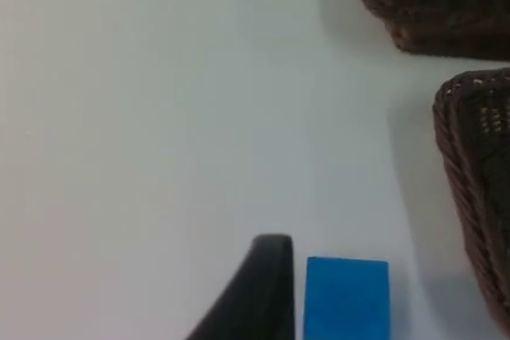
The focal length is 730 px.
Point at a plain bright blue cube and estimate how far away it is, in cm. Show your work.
Location: (346, 289)
Edge pixels: (306, 301), (389, 306)
Size in pixels = √((389 - 306)² + (306 - 301)²) = 83 px
Actual size ≈ 4.8 cm
Depth = focal length · actual size / size in pixels = 730 · 4.8 / 83 = 42.2 cm
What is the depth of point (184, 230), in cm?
49.4
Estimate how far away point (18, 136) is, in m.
0.533
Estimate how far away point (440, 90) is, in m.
0.495
